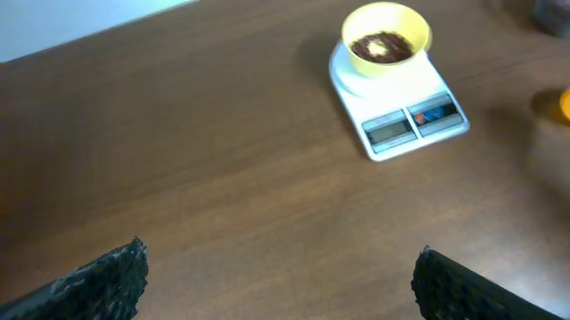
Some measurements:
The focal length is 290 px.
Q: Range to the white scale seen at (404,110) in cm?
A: About 42.9 cm.
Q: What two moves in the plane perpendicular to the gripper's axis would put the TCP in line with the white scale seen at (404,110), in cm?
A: It's 17.7 cm right and 5.0 cm down.
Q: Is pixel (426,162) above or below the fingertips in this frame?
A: Pixel (426,162) appears above the fingertips in the frame.
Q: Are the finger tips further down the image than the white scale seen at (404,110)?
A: Yes.
